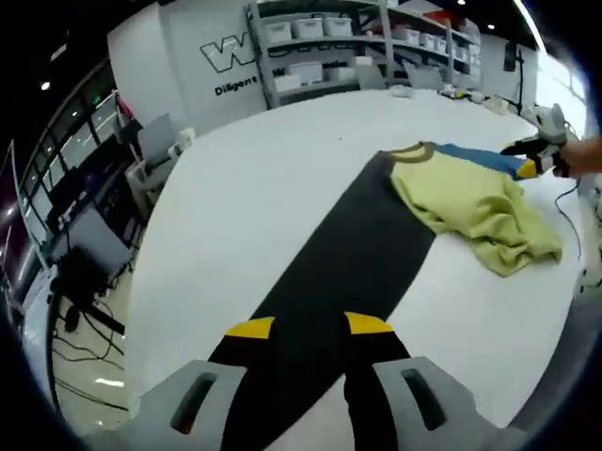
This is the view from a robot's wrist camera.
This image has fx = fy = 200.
[INFO] the point at 291,153 depth (from camera): 42.8 centimetres
[INFO] the point at 281,179 depth (from camera): 35.5 centimetres
[INFO] the point at 200,343 depth (from camera): 16.9 centimetres
[INFO] the point at 430,107 depth (from camera): 61.8 centimetres
[INFO] the point at 403,69 depth (from camera): 207.6 centimetres
[INFO] the point at 226,107 depth (from camera): 203.6 centimetres
[INFO] the point at 159,278 depth estimate: 24.3 centimetres
[INFO] est. distance the point at 281,179 to the point at 226,107: 236.6 centimetres
